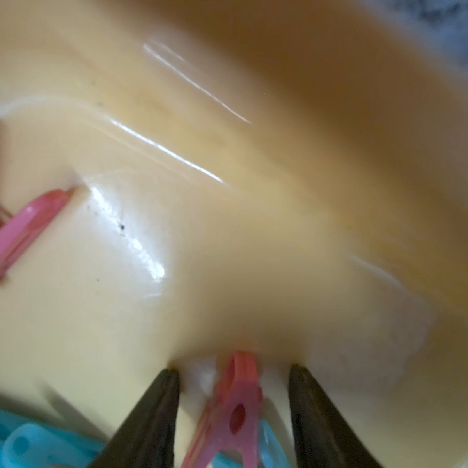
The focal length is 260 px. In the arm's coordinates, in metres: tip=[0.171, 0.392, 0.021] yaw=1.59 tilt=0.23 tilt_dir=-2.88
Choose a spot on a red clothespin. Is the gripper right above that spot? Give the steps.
Red clothespin: pixel (238, 412)
Going straight down, the gripper lands at: (236, 382)
Error right in the picture ≈ 0.001 m
Error up in the picture ≈ -0.002 m
Picture right, in the arm's axes = (cos(yaw), sin(yaw)) = (cos(1.59), sin(1.59)) = (-0.019, 1.000)
Picture up, in the arm's axes = (-sin(yaw), cos(yaw)) = (-1.000, -0.019)
Move = error right × picture right + error up × picture up = 0.001 × (-0.019, 1.000) + (-0.002) × (-1.000, -0.019) = (0.002, 0.001) m
Goal = tip + move = (0.171, 0.392) + (0.002, 0.001) = (0.173, 0.393) m
Distance to move = √(0.002² + 0.001²) = 0.002 m
Lined up (within 0.02 m)? 0.002 < 0.02, so yes
